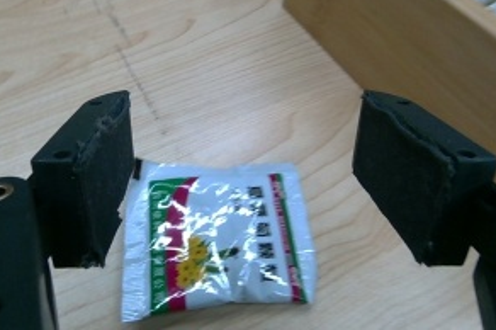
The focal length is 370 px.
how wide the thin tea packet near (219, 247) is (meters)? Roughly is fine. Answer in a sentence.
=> The physical width of the thin tea packet near (219, 247) comes out to 0.08 m.
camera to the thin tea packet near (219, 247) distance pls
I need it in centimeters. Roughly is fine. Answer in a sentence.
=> In camera coordinates, the thin tea packet near (219, 247) has a depth of 15 cm.
